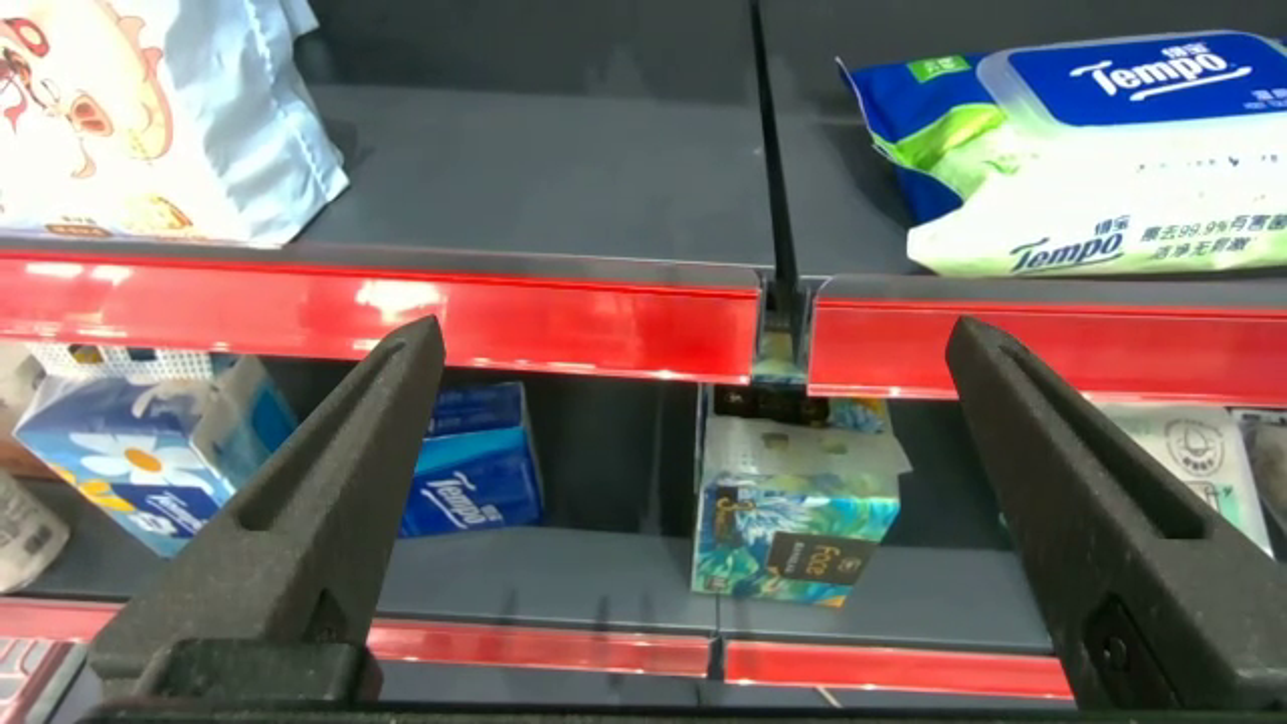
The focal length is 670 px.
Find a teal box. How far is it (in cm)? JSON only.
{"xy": [797, 483], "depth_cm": 44.8}
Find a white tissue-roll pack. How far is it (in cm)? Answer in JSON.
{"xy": [167, 147], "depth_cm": 20.9}
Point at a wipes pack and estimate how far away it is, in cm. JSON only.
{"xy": [1088, 153], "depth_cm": 23.3}
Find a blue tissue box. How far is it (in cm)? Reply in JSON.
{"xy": [475, 483], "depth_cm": 56.4}
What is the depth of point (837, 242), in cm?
26.4
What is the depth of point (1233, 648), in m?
0.07
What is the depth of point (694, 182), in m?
0.29
